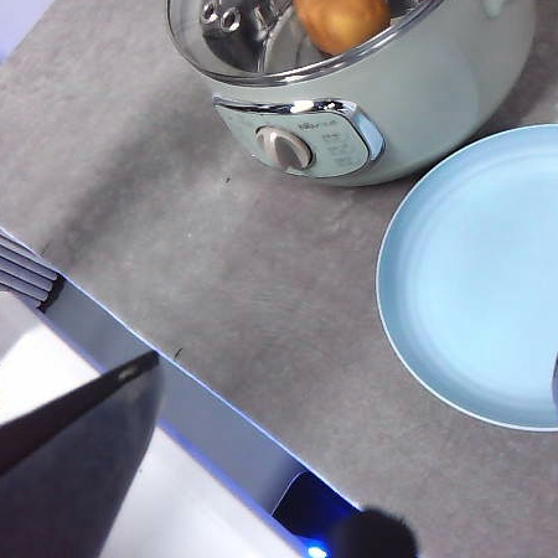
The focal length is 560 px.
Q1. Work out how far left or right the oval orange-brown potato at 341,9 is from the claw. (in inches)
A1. 0.5 in to the left.

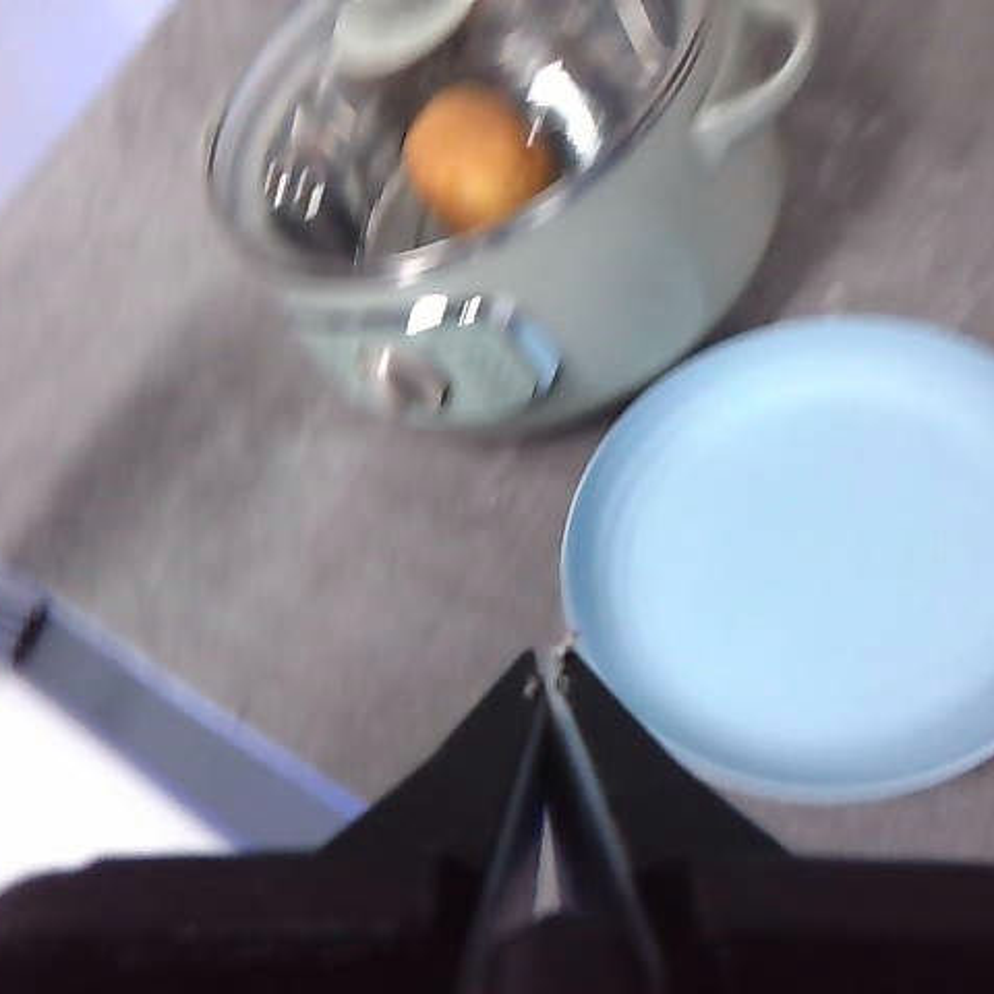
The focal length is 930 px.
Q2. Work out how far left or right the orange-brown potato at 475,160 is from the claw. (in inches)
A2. 1.2 in to the left.

